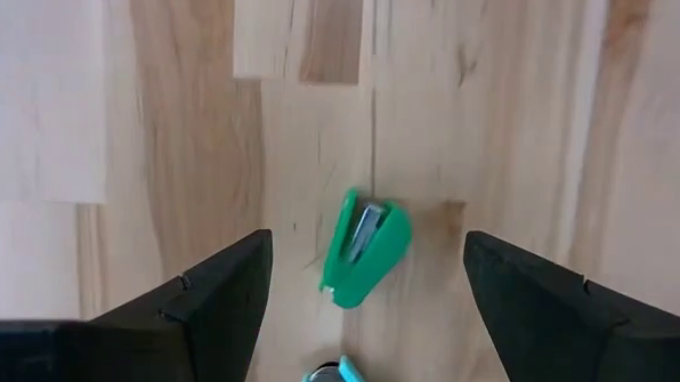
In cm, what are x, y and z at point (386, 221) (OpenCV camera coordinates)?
(1.7, 1.2, 13.9)

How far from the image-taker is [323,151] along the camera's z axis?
0.477 feet

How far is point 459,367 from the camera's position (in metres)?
0.16

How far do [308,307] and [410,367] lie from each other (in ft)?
0.17

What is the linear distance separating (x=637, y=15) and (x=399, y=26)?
0.325 feet

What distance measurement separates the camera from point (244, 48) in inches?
5.48

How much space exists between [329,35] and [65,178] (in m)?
0.11

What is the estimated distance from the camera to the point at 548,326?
2.81 inches

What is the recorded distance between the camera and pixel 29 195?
13.8 cm

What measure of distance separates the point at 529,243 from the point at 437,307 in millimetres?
47

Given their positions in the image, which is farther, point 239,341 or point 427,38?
point 427,38

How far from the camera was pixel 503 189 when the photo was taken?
0.15m

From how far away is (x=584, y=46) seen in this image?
0.487ft

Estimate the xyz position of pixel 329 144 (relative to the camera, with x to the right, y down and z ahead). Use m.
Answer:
(-0.004, -0.018, 0.145)

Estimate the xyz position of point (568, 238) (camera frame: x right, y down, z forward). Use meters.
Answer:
(0.097, 0.020, 0.156)

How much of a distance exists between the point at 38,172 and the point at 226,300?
0.12 meters

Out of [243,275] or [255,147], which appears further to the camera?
[255,147]

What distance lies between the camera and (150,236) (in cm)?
14.2

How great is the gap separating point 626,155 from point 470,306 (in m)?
0.09

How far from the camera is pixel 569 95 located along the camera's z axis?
0.499 feet

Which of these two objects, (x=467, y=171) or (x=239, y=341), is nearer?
(x=239, y=341)
